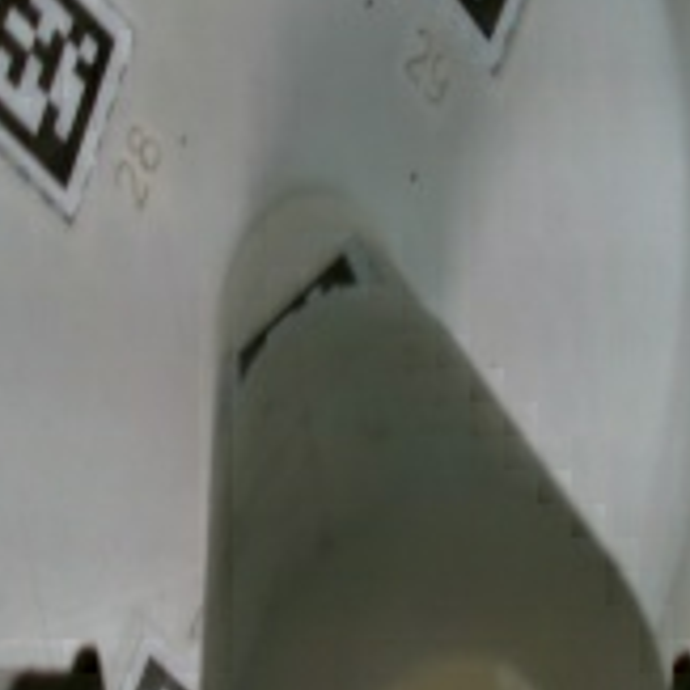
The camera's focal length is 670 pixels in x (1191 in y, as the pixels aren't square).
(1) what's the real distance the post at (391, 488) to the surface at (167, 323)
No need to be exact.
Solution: 9 centimetres
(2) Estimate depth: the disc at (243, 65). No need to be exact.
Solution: 14 centimetres
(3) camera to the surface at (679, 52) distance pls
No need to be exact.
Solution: 15 centimetres
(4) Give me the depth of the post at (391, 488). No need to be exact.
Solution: 6 centimetres
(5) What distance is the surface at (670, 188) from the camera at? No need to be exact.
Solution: 15 centimetres
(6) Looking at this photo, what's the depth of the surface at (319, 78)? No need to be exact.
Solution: 14 centimetres
